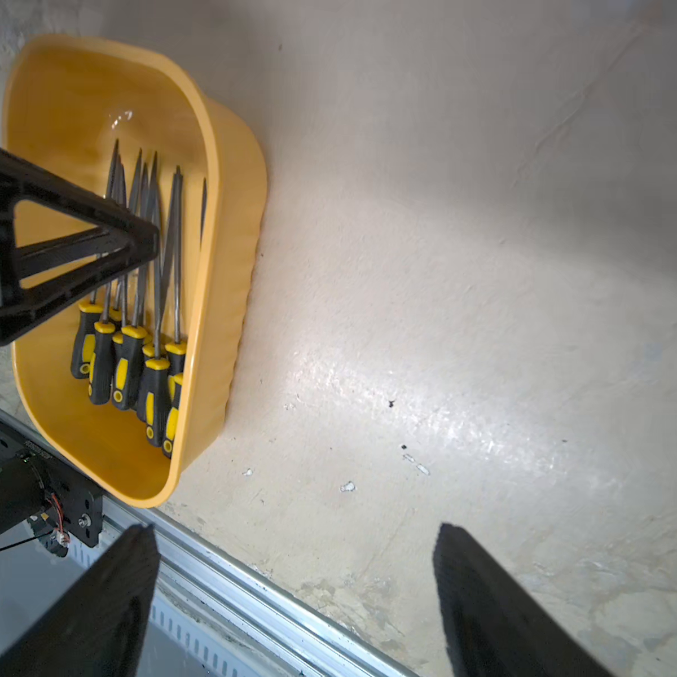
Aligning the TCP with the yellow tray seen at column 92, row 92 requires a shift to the left.
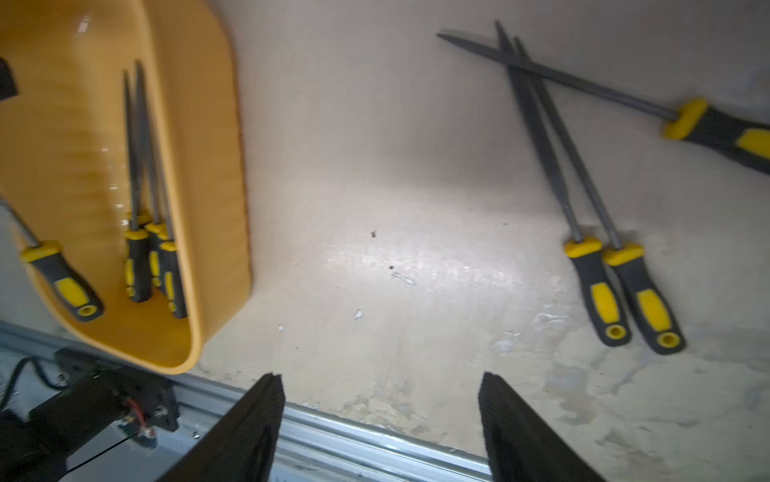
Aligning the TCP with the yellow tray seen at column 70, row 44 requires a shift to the left.
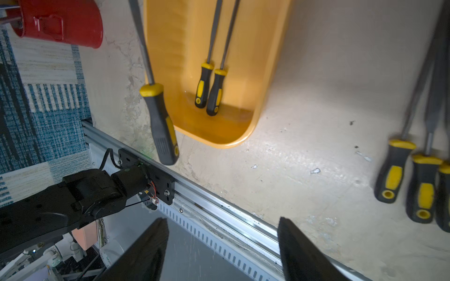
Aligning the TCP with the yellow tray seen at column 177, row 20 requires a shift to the left.
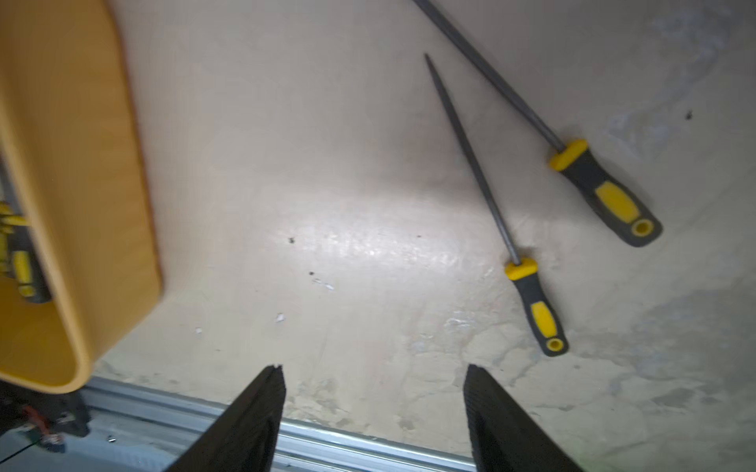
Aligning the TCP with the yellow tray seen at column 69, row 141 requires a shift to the left.
